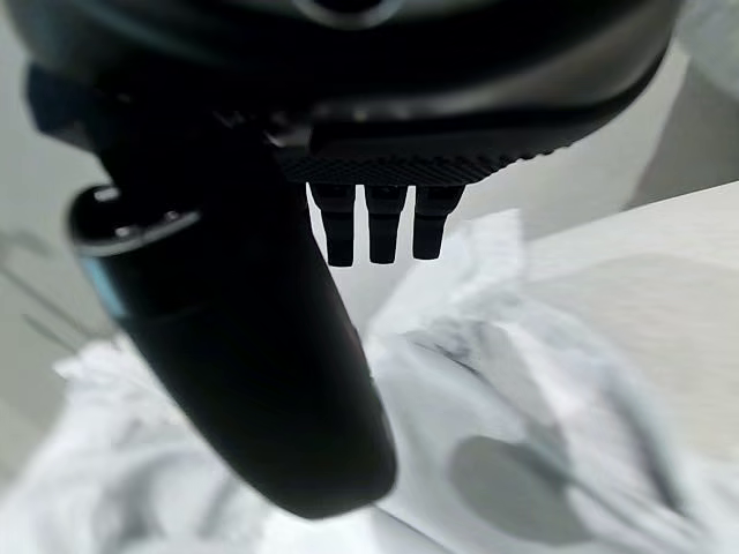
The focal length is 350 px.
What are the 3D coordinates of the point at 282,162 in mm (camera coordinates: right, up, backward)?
(-16, 24, -65)

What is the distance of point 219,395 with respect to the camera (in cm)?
6.3

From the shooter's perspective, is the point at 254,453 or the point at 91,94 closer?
the point at 91,94

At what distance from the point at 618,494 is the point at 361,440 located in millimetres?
171

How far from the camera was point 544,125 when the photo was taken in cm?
6.1

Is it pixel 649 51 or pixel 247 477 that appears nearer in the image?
pixel 649 51

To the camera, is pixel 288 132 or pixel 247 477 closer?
pixel 288 132

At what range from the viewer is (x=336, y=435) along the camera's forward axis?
0.074m

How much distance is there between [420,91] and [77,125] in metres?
0.053

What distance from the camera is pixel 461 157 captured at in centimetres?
6.7

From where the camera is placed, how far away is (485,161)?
69 millimetres

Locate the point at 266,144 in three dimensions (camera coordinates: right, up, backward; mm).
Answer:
(-16, 23, -55)

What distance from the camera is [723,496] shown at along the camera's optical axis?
6.36 inches

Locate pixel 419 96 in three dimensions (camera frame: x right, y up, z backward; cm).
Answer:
(0.8, 2.9, -5.3)

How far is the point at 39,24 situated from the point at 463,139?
6.3cm

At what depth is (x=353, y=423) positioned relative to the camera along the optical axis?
75 mm

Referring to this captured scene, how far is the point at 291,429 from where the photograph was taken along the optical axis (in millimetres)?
69

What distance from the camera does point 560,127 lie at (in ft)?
0.203

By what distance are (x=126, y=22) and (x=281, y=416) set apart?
6.4cm
